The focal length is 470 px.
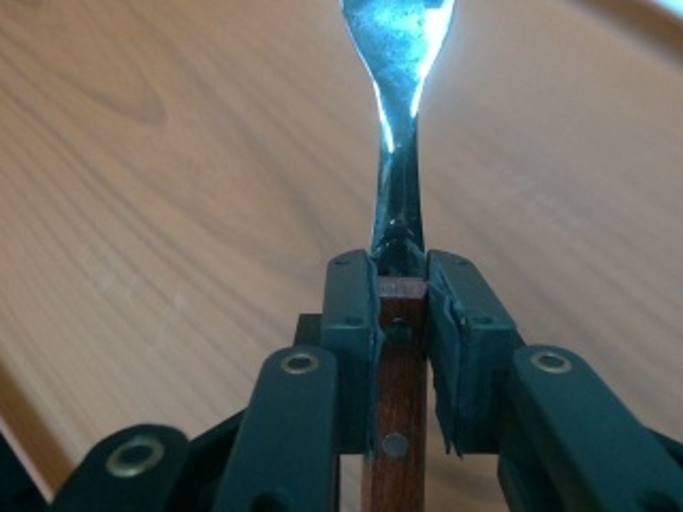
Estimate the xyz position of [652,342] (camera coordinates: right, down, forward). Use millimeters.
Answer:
(99, 28, 144)

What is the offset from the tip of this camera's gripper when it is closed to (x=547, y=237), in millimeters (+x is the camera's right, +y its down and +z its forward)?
(59, -13, 46)

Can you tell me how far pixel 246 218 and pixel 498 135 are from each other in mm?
100

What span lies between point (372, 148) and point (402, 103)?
0.080 m

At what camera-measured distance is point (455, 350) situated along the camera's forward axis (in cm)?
7.6

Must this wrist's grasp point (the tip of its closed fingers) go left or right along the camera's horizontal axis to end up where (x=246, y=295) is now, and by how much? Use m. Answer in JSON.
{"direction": "left", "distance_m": 0.047}

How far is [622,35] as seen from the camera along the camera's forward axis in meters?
0.169

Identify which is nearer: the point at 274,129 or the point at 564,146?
the point at 564,146

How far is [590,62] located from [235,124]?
13.9 cm

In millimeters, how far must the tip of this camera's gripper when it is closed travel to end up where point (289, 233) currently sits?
73

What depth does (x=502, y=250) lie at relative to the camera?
16.0 centimetres

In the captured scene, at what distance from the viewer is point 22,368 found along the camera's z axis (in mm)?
183

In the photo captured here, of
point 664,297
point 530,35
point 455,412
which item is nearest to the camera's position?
point 455,412

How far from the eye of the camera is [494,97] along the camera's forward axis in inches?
6.83

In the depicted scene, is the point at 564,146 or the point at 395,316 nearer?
the point at 395,316

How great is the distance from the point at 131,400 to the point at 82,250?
2.55 inches

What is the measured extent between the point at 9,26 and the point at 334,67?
166 millimetres

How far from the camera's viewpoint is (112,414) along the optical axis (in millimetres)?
172

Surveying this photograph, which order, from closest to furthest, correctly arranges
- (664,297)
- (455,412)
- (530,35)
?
(455,412)
(664,297)
(530,35)

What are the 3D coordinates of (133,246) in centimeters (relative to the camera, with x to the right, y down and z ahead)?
(-8.3, -0.4, 18.7)

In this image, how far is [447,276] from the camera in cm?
9.2

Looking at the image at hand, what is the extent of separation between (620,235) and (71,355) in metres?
0.205

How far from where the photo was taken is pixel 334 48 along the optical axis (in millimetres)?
191

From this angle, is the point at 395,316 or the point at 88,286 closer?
the point at 395,316

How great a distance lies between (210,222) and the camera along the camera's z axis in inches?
7.22

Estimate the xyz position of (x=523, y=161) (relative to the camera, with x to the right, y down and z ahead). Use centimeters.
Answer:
(6.6, -3.4, 16.6)

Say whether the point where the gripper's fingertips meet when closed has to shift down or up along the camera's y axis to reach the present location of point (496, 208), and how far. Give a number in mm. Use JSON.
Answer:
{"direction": "up", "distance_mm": 24}
